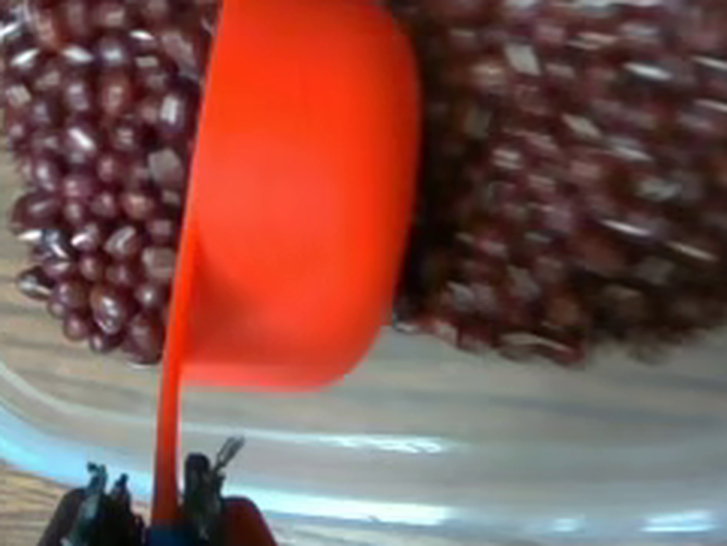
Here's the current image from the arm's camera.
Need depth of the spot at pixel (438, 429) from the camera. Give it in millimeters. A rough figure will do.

219

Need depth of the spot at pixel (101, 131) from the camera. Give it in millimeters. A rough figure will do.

169

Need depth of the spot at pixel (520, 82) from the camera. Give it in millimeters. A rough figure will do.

159

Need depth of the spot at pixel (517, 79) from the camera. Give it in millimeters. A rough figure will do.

159

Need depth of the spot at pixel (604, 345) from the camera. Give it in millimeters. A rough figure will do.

166

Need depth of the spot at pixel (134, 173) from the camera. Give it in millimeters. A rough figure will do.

170

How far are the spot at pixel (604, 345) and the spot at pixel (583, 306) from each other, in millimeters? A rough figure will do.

7

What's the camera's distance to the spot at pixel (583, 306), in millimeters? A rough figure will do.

165

